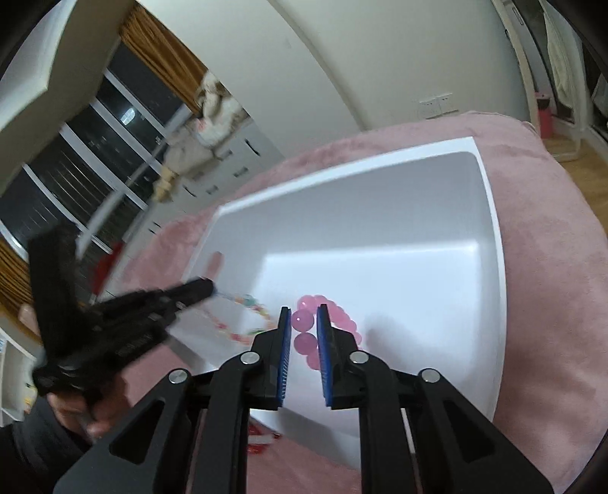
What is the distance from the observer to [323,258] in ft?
0.890

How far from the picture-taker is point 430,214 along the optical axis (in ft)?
0.539

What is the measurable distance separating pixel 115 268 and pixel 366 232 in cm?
209.0

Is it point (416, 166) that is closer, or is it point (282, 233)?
point (416, 166)

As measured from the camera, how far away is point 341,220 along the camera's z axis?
21.2 cm

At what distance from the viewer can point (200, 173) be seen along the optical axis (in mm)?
1617

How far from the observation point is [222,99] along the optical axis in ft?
3.576

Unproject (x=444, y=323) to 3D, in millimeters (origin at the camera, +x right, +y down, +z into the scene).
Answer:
(112, 56, 156)

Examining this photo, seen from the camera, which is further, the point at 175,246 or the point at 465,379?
the point at 175,246

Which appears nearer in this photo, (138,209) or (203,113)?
(203,113)

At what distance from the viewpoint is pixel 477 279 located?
0.153 metres

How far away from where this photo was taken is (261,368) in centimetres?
7.4

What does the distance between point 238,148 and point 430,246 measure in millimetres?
1479

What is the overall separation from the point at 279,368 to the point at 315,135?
1.008 metres

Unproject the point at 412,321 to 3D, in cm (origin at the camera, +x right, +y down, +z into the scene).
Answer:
(9.0, 5.6, 17.4)

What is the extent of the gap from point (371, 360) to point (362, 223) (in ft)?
0.489

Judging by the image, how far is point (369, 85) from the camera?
775 mm
